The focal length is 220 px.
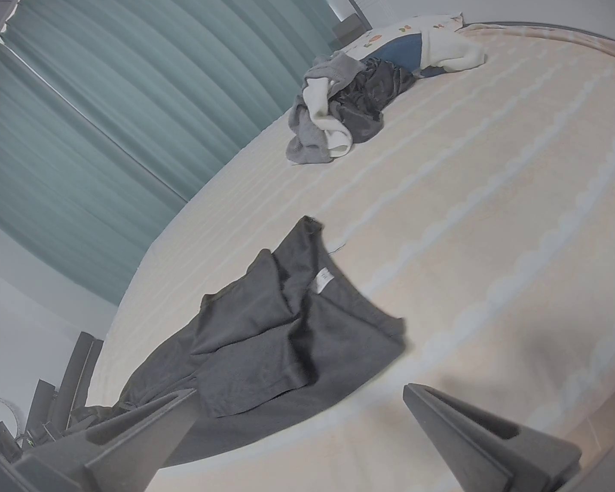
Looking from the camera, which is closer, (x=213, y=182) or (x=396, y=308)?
(x=396, y=308)

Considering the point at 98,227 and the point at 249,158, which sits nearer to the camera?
the point at 249,158

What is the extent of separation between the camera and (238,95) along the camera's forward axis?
1.33 meters

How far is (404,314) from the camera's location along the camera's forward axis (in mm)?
150

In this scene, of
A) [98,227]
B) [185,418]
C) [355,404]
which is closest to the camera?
[185,418]

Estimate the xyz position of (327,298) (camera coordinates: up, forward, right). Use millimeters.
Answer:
(-48, 200, 18)

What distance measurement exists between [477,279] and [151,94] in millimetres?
1859

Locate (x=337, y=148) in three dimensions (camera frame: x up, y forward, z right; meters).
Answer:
(0.166, 0.369, 0.051)

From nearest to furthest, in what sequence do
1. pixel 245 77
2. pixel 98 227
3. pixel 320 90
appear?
pixel 320 90 → pixel 245 77 → pixel 98 227

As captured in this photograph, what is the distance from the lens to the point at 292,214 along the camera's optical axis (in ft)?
1.13

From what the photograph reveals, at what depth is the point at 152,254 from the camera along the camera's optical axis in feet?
3.62

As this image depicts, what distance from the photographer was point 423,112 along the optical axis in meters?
0.32

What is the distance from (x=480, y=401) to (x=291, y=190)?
15.05 inches

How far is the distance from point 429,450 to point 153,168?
1.94 metres

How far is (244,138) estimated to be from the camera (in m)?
1.49

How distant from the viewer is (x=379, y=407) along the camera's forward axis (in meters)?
0.12

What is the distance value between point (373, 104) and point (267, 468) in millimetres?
555

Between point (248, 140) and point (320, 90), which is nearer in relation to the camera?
point (320, 90)

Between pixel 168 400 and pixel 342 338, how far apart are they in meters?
0.12

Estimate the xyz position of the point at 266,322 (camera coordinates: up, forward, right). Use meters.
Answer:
(-0.072, 0.201, -0.039)

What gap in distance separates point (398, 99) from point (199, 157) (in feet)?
4.88

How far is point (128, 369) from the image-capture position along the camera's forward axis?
40.0 centimetres

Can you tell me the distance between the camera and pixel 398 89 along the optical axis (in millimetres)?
410
